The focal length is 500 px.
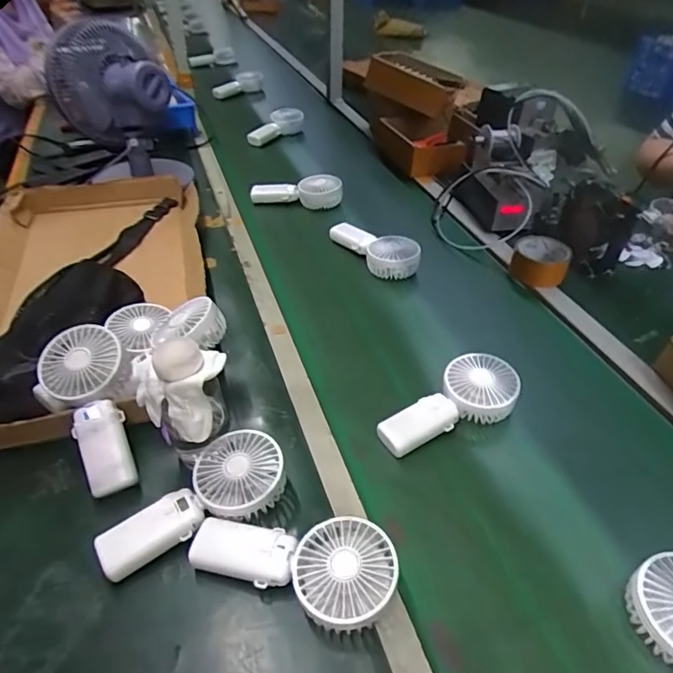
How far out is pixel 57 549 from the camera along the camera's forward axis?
1.535 feet

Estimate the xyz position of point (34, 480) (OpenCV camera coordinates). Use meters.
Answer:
(-0.313, 0.149, 0.519)

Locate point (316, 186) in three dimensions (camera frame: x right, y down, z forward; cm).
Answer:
(-4.0, -29.4, 98.2)

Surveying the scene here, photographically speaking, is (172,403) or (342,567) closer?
(342,567)

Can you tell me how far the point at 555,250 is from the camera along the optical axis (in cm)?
82.0

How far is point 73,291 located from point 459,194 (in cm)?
67.9

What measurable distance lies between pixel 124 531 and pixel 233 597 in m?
0.118

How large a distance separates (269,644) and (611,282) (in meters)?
0.744

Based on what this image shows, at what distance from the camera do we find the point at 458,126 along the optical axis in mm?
1213

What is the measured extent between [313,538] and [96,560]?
0.650 feet

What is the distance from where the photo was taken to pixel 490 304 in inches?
33.35

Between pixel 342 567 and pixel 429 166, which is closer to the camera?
pixel 342 567

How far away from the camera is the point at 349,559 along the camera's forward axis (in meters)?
0.423

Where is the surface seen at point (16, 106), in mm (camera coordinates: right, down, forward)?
(-812, -582, 1270)

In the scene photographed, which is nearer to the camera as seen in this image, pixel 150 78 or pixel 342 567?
pixel 342 567

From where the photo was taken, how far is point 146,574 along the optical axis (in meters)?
0.450

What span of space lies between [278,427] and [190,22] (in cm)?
225.6

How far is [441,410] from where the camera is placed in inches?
22.67

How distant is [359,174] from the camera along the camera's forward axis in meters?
1.393

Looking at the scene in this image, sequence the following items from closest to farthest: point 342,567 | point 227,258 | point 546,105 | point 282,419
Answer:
1. point 342,567
2. point 282,419
3. point 227,258
4. point 546,105

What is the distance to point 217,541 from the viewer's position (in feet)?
1.509

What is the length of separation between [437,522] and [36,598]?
1.295 ft

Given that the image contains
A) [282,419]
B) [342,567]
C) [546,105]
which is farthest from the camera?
[546,105]
